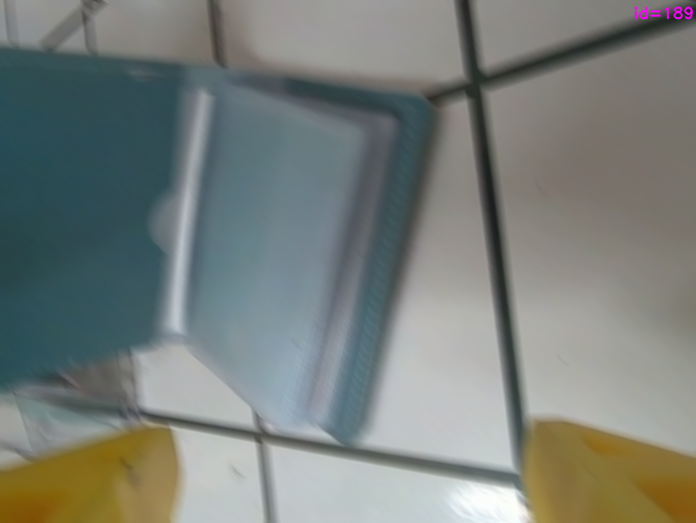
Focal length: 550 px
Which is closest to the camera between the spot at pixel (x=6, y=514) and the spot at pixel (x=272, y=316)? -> The spot at pixel (x=6, y=514).
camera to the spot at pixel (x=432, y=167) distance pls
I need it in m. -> 0.147 m.
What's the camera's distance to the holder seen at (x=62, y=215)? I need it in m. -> 0.157 m.
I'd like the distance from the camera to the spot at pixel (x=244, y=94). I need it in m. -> 0.167 m.
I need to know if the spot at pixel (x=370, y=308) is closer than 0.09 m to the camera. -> No.
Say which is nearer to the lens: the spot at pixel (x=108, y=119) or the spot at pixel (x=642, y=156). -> The spot at pixel (x=642, y=156).
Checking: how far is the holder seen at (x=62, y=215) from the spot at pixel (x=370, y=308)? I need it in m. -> 0.094 m.
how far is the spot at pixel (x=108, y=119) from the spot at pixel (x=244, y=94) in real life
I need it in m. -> 0.041 m.
